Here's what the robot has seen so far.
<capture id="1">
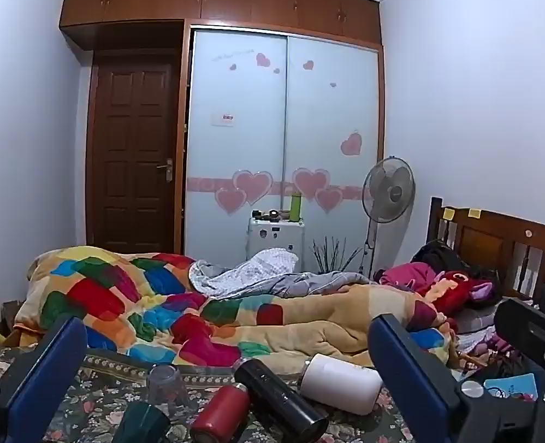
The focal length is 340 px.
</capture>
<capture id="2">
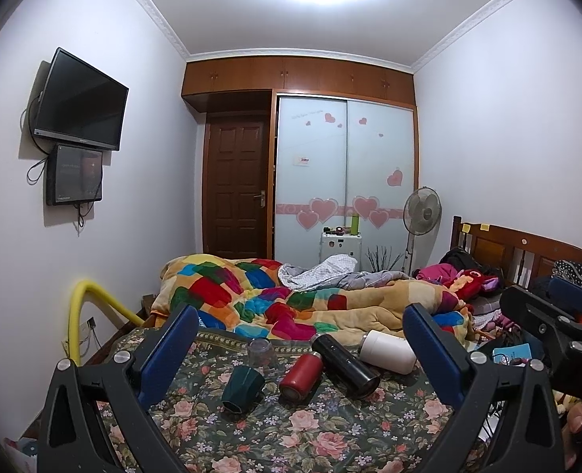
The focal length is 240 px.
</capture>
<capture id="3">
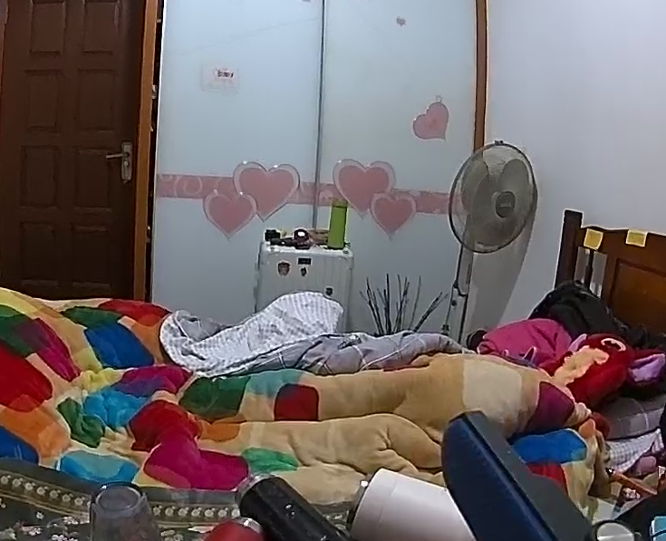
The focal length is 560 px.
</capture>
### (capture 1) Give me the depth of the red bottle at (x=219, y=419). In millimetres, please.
Along the camera's viewing axis, the red bottle at (x=219, y=419) is 417 millimetres out.

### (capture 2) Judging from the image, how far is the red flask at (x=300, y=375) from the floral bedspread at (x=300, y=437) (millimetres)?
distance from the red flask at (x=300, y=375) to the floral bedspread at (x=300, y=437) is roughly 132 millimetres

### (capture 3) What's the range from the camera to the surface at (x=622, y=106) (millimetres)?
The camera sees the surface at (x=622, y=106) at a depth of 1599 millimetres.

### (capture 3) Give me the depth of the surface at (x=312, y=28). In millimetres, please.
In camera coordinates, the surface at (x=312, y=28) has a depth of 2266 millimetres.

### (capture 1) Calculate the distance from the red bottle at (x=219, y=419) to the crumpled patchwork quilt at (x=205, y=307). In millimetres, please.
In the real scene, the red bottle at (x=219, y=419) and the crumpled patchwork quilt at (x=205, y=307) are separated by 646 millimetres, point to point.

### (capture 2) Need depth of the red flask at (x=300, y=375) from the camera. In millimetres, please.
Relative to the camera, the red flask at (x=300, y=375) sits at a depth of 429 millimetres.

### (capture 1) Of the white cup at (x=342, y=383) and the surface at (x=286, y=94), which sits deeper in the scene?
Of the white cup at (x=342, y=383) and the surface at (x=286, y=94), the more remote from the camera is the surface at (x=286, y=94).

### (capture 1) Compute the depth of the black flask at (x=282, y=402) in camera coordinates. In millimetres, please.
The distance between the lens and the black flask at (x=282, y=402) is 465 millimetres.

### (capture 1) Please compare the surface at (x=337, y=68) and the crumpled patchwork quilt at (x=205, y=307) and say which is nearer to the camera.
Comparing the surface at (x=337, y=68) and the crumpled patchwork quilt at (x=205, y=307), the smaller distance from the camera belongs to the crumpled patchwork quilt at (x=205, y=307).

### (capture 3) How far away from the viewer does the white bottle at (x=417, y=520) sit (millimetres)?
As far as I can tell, the white bottle at (x=417, y=520) is 506 millimetres from the camera.

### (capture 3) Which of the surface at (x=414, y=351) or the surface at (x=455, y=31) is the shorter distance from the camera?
The nearer to the camera, of the surface at (x=414, y=351) and the surface at (x=455, y=31), is the surface at (x=414, y=351).

